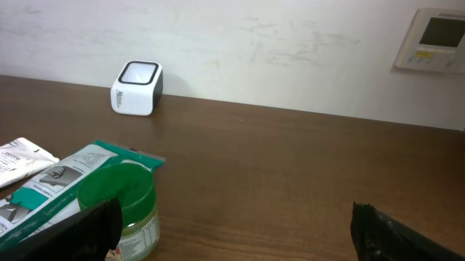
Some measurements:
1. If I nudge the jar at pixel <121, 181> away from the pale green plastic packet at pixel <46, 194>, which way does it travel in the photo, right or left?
right
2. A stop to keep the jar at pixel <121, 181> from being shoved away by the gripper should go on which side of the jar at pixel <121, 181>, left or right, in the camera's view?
left
